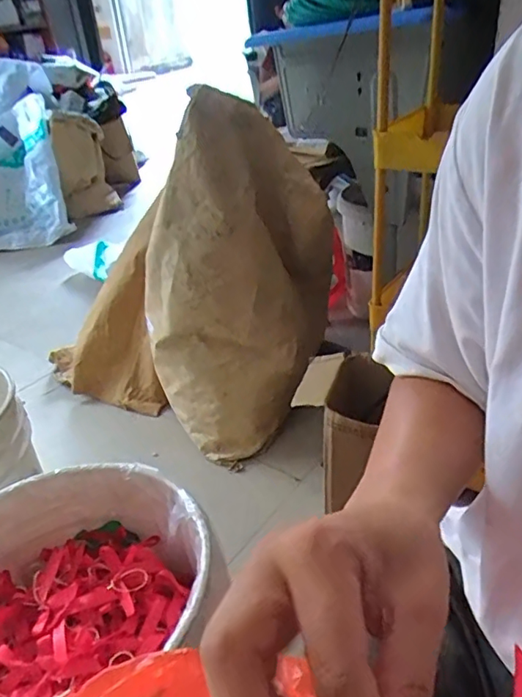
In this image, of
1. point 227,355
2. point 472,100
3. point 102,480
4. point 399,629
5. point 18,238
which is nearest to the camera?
point 399,629

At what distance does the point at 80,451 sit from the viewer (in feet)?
3.724

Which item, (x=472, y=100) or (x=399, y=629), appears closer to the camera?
(x=399, y=629)

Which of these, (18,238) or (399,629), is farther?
(18,238)

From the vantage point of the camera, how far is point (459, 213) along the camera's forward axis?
283mm

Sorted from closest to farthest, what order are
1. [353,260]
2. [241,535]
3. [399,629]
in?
1. [399,629]
2. [241,535]
3. [353,260]

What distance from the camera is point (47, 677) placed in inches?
19.40

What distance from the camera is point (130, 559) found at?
1.903ft

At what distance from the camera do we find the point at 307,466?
1.052 metres

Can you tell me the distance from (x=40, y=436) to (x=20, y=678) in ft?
2.310

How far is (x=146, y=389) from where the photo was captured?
127.8 cm

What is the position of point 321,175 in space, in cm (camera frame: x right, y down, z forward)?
(13.3, -38.0, 117.8)

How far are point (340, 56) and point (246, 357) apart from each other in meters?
0.606

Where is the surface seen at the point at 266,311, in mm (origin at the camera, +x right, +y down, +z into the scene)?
(11, -74, 1071)

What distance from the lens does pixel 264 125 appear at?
95.2 centimetres

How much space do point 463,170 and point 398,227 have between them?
83.0cm

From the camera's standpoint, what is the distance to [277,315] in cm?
108.1

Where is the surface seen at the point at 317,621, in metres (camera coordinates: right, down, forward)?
(0.018, 0.088, 0.174)

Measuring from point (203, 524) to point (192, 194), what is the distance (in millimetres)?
624

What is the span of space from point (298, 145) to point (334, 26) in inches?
9.56

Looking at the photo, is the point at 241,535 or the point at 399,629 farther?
the point at 241,535

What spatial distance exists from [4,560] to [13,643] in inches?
4.39

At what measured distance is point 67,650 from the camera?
50.2cm
